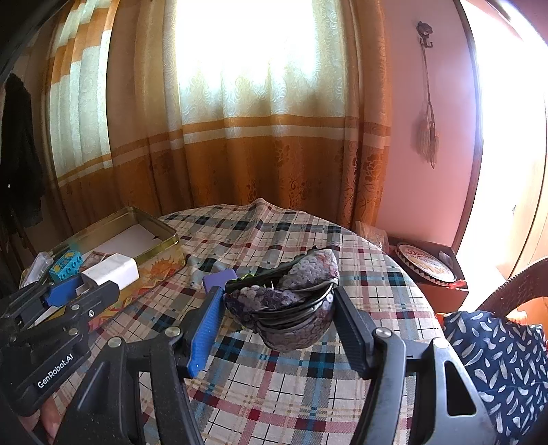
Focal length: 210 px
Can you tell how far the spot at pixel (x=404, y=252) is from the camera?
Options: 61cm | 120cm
61cm
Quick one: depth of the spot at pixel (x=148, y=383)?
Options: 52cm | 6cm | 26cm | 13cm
13cm
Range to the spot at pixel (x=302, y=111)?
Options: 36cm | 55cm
55cm
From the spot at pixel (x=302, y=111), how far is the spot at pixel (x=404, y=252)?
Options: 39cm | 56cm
56cm
